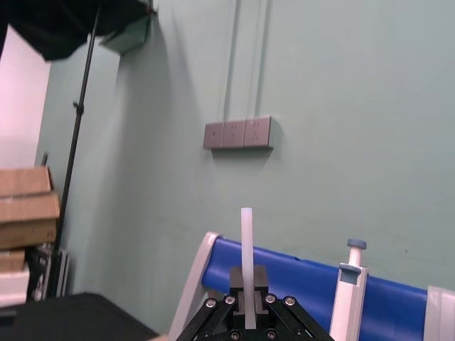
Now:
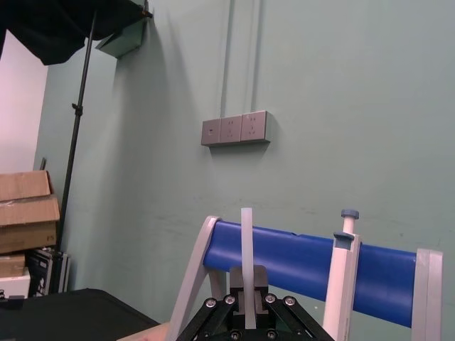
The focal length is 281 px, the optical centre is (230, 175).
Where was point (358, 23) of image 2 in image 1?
[368, 29]
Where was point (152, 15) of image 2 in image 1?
[156, 13]
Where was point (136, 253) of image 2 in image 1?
[136, 254]
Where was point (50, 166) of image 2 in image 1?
[51, 162]
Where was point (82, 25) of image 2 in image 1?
[84, 22]
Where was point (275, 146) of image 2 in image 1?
[278, 153]
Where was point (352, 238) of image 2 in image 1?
[358, 272]
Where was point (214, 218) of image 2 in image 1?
[214, 235]
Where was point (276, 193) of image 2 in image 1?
[279, 201]
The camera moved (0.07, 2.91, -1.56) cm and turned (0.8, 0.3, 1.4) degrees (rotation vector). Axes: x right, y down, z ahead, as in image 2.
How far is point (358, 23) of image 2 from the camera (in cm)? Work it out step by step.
In image 1: (368, 29)
Lens distortion: small
With the camera's turn undone = (368, 29) rotated by (-0.8, -0.3, -1.4) degrees = (362, 31)
Shift in y = 31 - 23 = 8 px, too small to triangulate
Depth by eye ≈ 71.6 cm
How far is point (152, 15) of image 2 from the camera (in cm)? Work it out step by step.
In image 1: (156, 13)
Lens distortion: small
With the camera's turn undone = (156, 13) rotated by (-0.8, -0.3, -1.4) degrees = (151, 20)
Shift in y = 20 - 15 = 5 px, too small to triangulate
Depth by eye ≈ 138.1 cm
